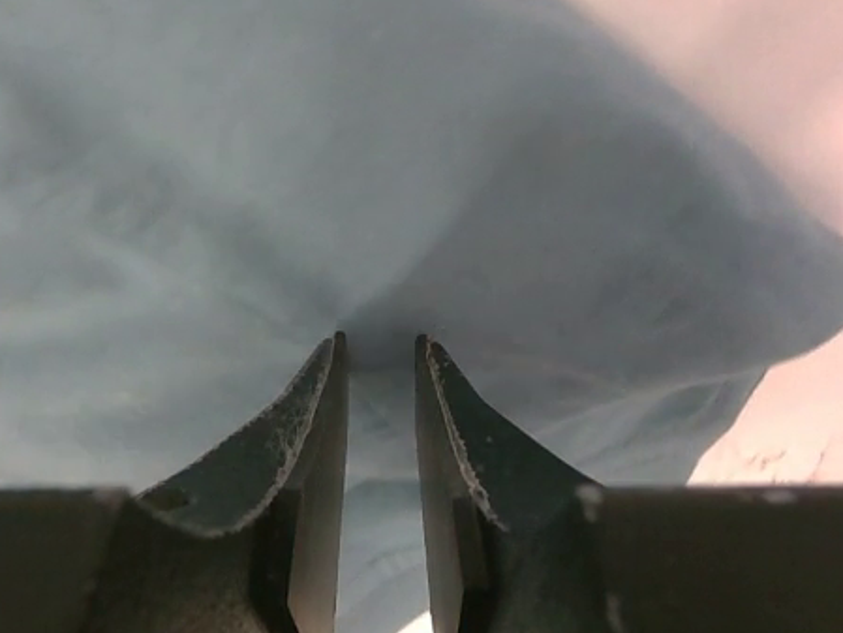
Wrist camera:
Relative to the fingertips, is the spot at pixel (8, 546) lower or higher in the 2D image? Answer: The spot at pixel (8, 546) is lower in the 2D image.
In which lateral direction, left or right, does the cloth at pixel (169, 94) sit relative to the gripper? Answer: The answer is left.
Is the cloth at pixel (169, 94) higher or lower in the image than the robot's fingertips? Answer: In the image, the cloth at pixel (169, 94) appears higher than the robot's fingertips.
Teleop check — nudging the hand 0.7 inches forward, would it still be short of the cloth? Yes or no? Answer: yes
